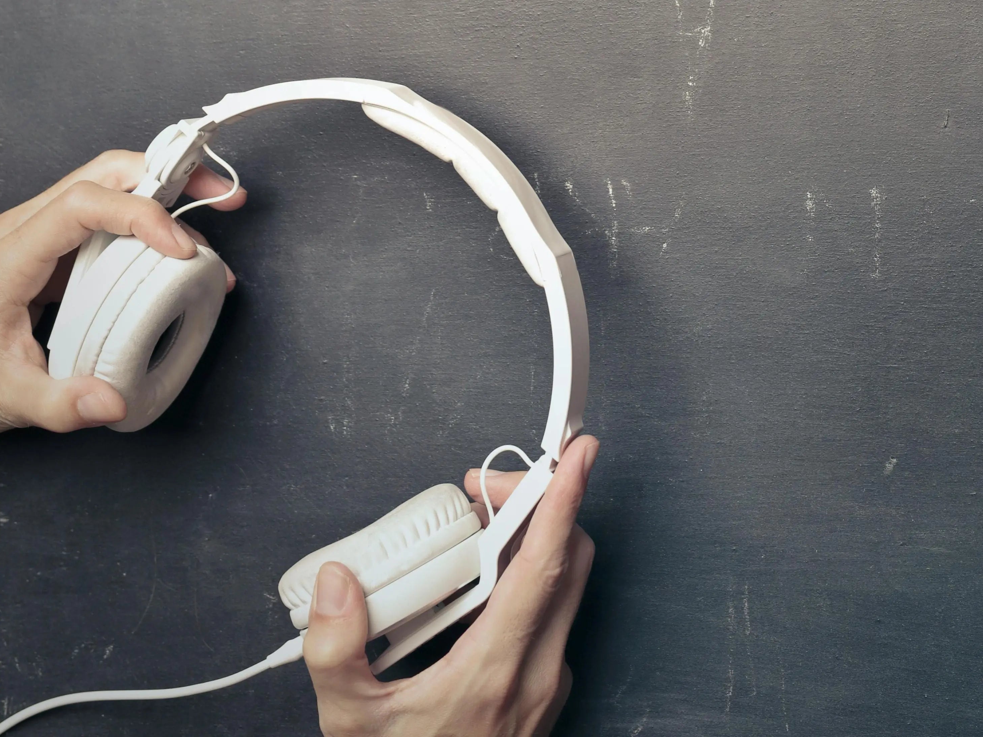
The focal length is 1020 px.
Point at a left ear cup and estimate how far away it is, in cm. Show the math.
Pixel: (139, 325)
Edges: (98, 378), (199, 247)
Size in pixels = sqrt((199 - 98)**2 + (378 - 247)**2) = 165 px
True size ~ 6.4 cm
Depth = focal length * true size / size in pixels = 1020 * 6.4 / 165 = 39.6 cm
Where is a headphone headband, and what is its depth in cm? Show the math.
Pixel: (480, 180)
Edges: (228, 96), (586, 313)
Size in pixels = sqrt((586 - 228)**2 + (313 - 96)**2) = 419 px
True size ~ 15.3 cm
Depth = focal length * true size / size in pixels = 1020 * 15.3 / 419 = 37.2 cm
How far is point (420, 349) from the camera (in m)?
0.462
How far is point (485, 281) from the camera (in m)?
0.456
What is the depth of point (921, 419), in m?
0.445
